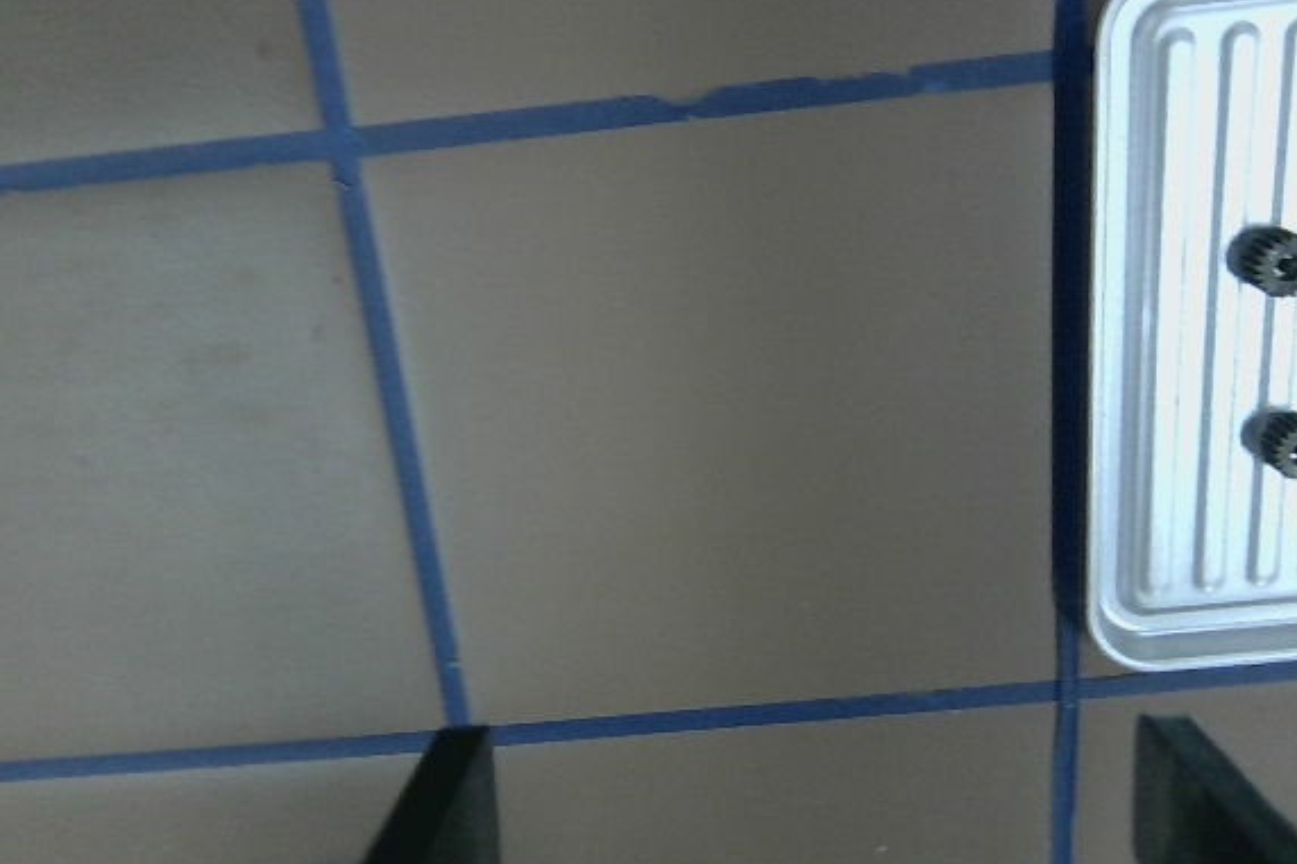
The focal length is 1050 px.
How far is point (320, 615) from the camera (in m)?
0.41
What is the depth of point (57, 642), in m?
0.42
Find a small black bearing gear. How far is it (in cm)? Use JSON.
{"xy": [1273, 257], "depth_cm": 35.4}
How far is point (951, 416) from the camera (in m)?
0.39
